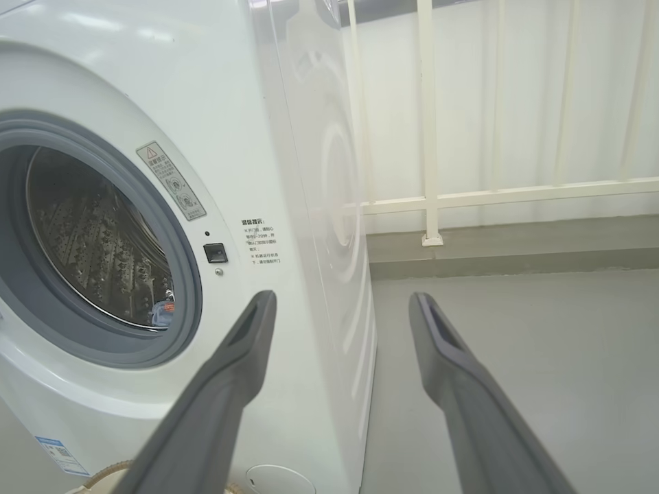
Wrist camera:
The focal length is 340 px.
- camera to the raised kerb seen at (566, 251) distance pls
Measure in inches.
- Its depth is about 37.0 inches.
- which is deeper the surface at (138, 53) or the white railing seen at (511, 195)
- The white railing seen at (511, 195).
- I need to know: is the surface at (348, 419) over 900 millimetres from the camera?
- no
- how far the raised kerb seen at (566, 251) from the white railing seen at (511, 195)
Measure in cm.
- I get 22.1 centimetres.
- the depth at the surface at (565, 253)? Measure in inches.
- I'd say 37.1 inches.
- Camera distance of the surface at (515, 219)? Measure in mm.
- It's about 1132 millimetres away.
